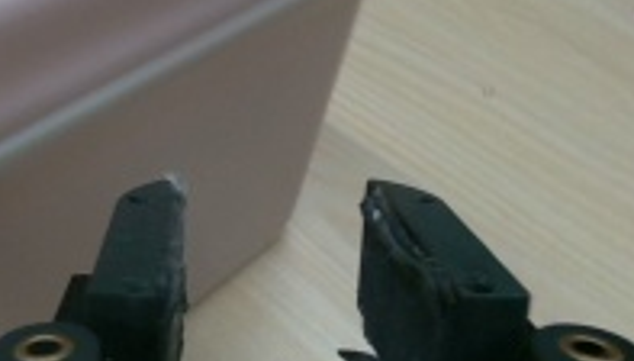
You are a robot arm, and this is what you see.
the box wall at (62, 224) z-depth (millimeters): 146
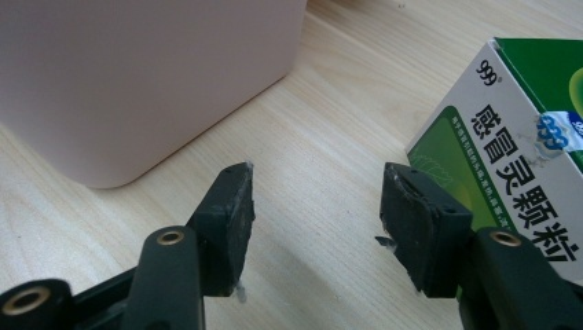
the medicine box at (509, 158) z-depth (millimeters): 106
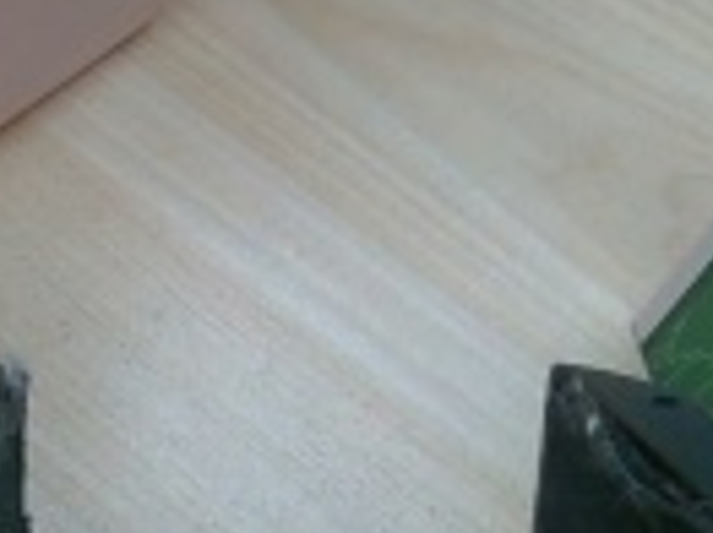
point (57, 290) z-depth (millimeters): 164
